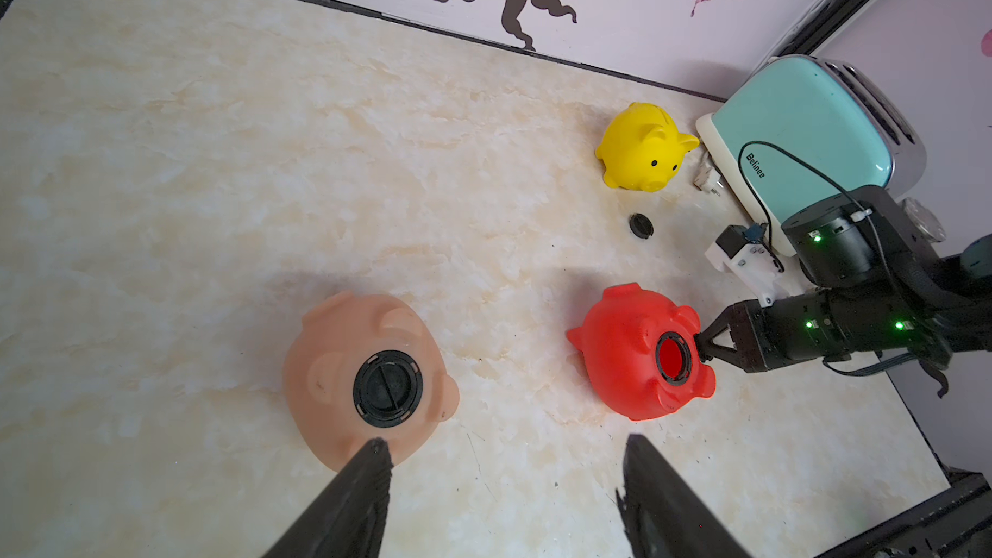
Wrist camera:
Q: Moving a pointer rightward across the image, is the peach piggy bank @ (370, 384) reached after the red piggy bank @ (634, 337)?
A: No
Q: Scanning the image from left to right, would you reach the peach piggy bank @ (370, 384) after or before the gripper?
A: Before
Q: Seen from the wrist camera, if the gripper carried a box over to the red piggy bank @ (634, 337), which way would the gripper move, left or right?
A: Right
